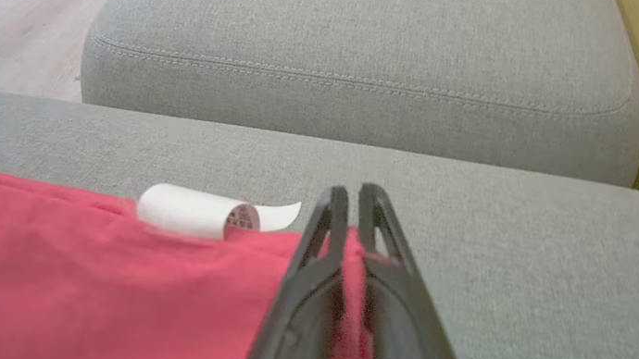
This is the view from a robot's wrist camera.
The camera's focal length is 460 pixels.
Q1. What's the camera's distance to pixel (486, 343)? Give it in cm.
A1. It's 20 cm away.

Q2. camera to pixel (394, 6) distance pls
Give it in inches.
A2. Estimated at 16 in.

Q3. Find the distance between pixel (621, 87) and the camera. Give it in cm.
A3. Maybe 38 cm.

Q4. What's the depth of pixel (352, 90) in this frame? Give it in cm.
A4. 39 cm, roughly.

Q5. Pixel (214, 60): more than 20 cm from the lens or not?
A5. Yes

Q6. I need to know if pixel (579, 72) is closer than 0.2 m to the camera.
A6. No

